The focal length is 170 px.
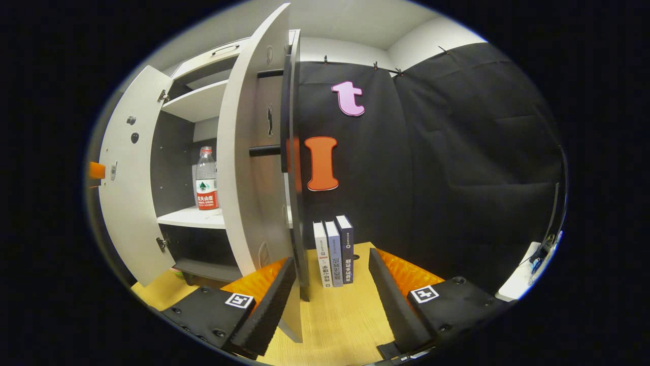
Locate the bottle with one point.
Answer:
(206,179)

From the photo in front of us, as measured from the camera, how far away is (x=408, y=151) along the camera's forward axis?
0.895 meters

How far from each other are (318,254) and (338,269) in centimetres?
10.7

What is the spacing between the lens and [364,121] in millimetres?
855

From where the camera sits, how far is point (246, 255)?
4.19 inches

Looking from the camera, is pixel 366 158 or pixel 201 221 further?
pixel 366 158

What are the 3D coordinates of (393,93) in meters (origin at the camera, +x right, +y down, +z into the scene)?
(0.453, -0.719, 0.864)

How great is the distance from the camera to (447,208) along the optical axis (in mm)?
683

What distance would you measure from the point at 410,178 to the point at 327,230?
0.671 meters

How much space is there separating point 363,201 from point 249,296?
2.833 ft

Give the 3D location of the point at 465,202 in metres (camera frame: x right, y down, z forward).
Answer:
(0.680, 0.085, 0.576)

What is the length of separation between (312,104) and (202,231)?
0.957 meters

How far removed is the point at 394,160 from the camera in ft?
2.921

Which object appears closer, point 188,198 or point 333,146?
point 188,198

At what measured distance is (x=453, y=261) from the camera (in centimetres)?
59.9

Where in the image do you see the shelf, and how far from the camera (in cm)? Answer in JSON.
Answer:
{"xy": [190, 217], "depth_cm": 33.9}

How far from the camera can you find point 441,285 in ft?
0.197

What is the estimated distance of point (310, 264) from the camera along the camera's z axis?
69.7cm

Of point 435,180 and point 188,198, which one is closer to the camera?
point 188,198
